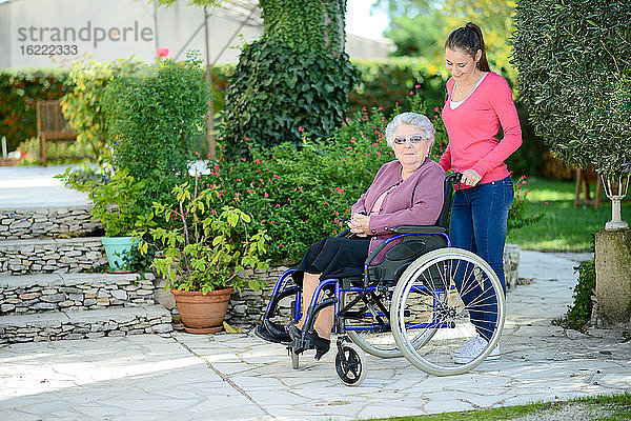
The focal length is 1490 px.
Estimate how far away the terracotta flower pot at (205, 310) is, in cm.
894.4
